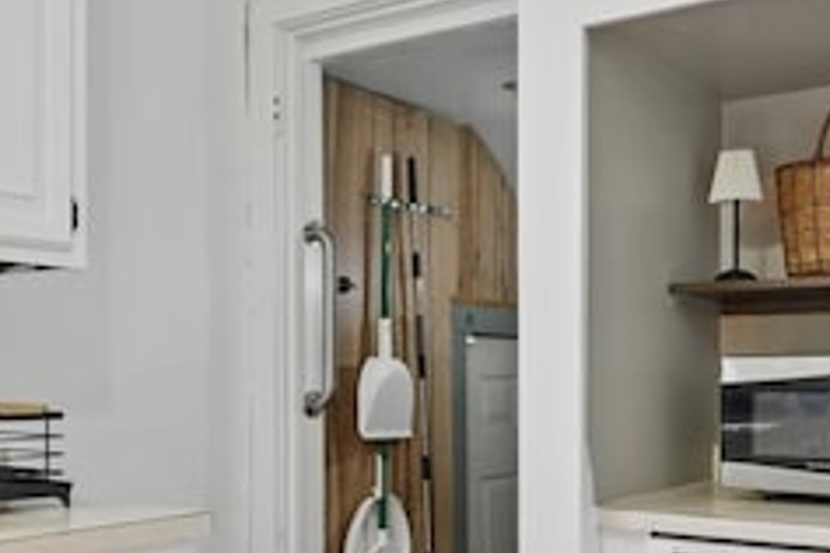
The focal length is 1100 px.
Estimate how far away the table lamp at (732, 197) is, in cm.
235.5
